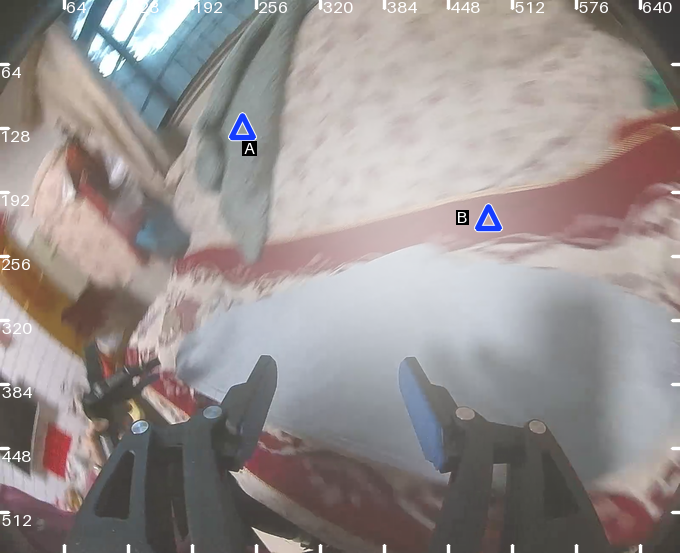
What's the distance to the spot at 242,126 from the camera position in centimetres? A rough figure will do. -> 50 cm
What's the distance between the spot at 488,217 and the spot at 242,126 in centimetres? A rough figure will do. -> 56 cm
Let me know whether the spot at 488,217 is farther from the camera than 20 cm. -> yes
